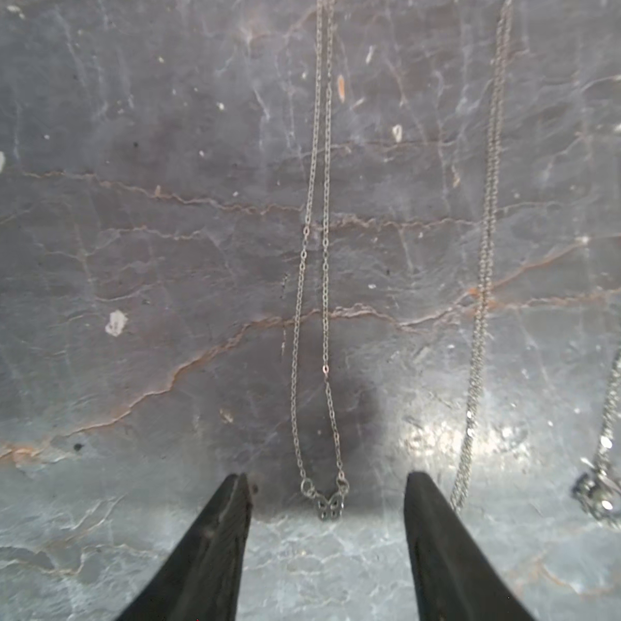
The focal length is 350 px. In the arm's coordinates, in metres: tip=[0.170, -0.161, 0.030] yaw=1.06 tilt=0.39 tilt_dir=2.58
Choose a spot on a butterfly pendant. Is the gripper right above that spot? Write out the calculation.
Butterfly pendant: pixel (326, 505)
Spot straight below the gripper: (317, 454)
Offset right in the image ≈ 0.004 m
Offset up in the image ≈ -0.017 m
Image right, in the arm's axes = (cos(yaw), sin(yaw)) = (cos(1.06), sin(1.06)) = (0.489, 0.872)
Image up, in the arm's axes = (-sin(yaw), cos(yaw)) = (-0.872, 0.489)
Move = offset right * image right + offset up * image up = 0.004 * (0.489, 0.872) + (-0.017) * (-0.872, 0.489) = (0.017, -0.005) m
New position = tip + move = (0.170, -0.161) + (0.017, -0.005) = (0.187, -0.166) m
Distance to move = sqrt(0.017^2 + (-0.005)^2) = 0.018 m
Lined up (within 0.02 m)? 0.018 < 0.02, so yes
